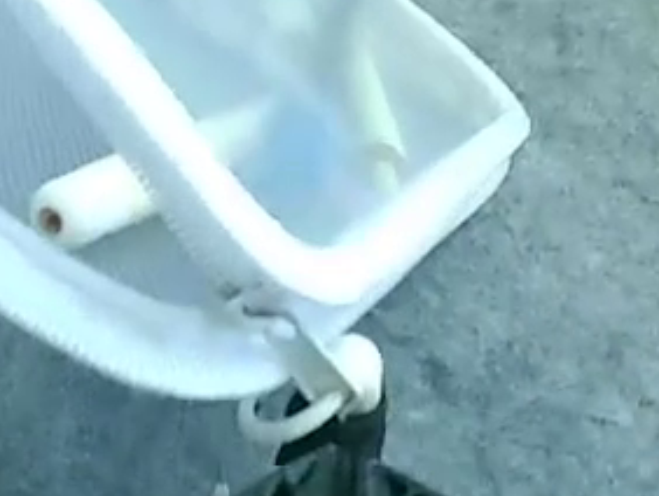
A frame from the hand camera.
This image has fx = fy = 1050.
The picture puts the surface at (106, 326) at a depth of 149 millimeters.
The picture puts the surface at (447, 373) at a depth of 291 millimeters.
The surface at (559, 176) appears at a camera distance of 318 millimeters.
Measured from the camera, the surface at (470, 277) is 302 millimeters away.
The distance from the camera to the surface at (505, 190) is 315 millimeters.
